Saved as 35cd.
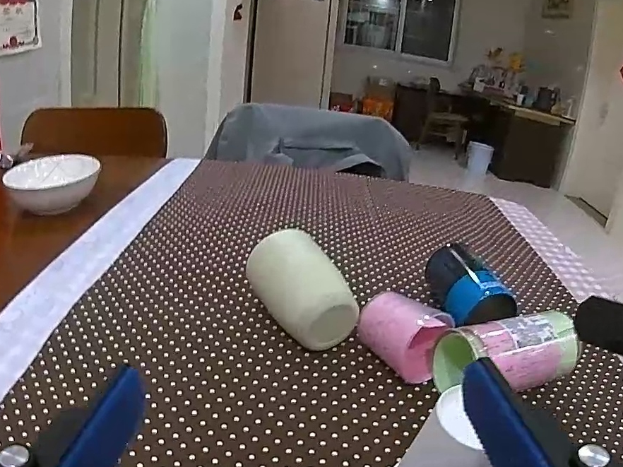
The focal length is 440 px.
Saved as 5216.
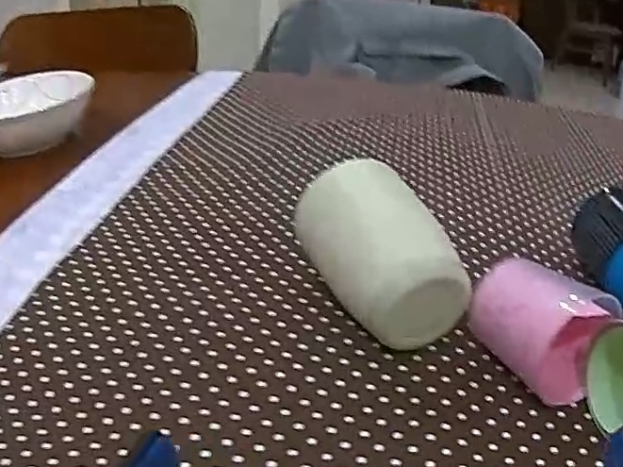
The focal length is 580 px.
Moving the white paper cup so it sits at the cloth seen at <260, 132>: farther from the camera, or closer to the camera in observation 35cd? farther
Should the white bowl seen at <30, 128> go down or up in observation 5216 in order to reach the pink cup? down
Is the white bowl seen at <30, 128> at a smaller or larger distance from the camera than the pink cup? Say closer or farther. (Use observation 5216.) farther
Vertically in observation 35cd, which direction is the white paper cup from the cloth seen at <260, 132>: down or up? down
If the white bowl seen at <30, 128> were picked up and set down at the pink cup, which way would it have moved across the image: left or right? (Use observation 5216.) right
